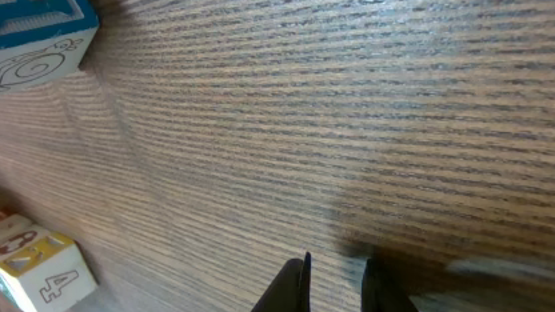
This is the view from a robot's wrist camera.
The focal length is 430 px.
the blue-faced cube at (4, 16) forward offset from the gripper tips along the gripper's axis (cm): 3.2
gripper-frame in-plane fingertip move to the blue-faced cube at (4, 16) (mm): 80 left; 51 up
